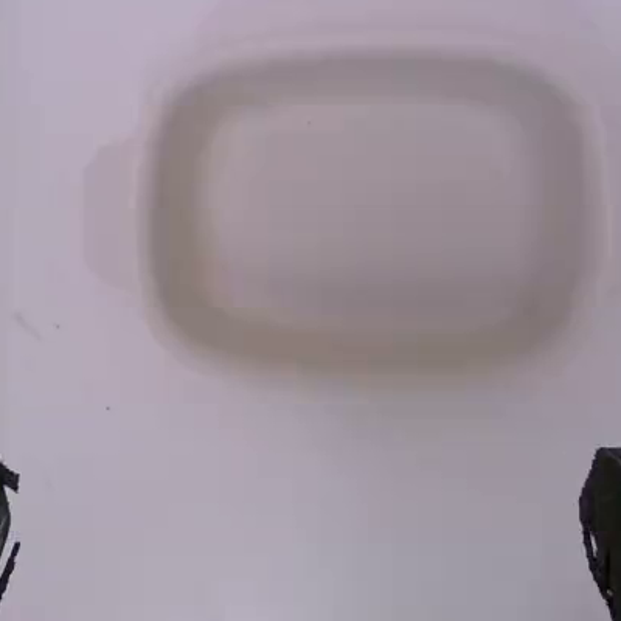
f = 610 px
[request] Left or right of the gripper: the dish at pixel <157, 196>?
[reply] Left, no doubt.
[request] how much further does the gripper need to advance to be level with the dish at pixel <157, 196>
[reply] Estimated 183 millimeters.
